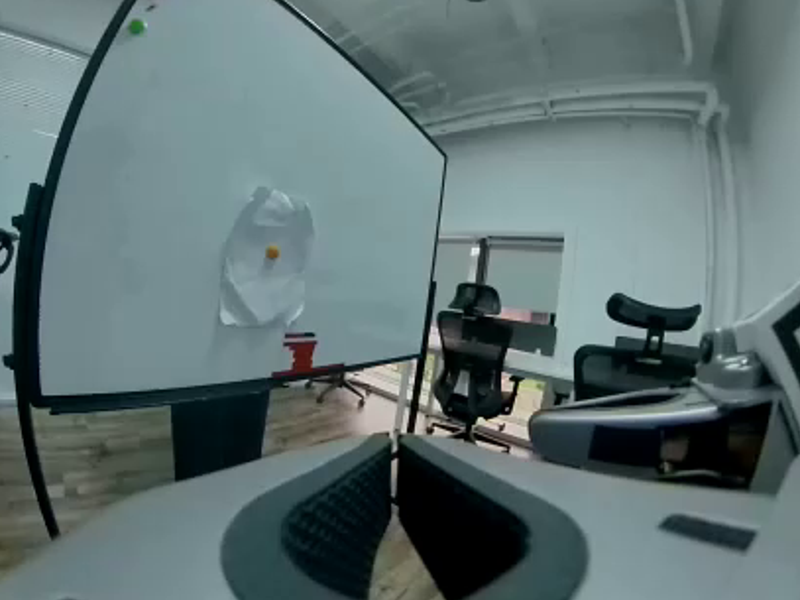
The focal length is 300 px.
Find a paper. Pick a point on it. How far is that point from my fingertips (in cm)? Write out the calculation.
Where the fingertips would meet: at (411, 426), depth ~ 11.0 cm
Paper: at (270, 239), depth ~ 61.0 cm
Ahead = object depth - fingertip depth = 61.0 - 11.0 = 50.0 cm
Right of the fingertips ~ -27.0 cm
Down from the fingertips ~ -16.4 cm
Total distance = sqrt(ahead**2 + right**2 + down**2) = sqrt(50.0**2 + (-27.0)**2 + (-16.4)**2) = 59.1 cm
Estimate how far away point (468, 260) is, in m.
2.91
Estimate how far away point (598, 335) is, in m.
2.06
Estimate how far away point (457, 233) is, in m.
2.98
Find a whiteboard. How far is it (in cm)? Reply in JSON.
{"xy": [230, 99], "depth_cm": 48.7}
